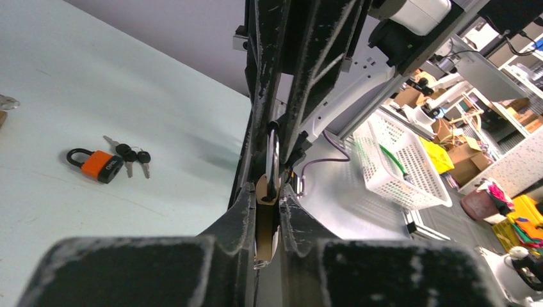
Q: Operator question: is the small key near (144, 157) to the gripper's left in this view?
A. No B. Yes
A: B
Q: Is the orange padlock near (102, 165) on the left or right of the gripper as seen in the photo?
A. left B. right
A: A
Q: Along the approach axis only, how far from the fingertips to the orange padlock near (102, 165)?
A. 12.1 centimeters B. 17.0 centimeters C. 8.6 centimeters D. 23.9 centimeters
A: B
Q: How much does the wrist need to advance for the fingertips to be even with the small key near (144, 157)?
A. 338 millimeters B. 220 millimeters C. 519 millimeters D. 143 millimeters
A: B
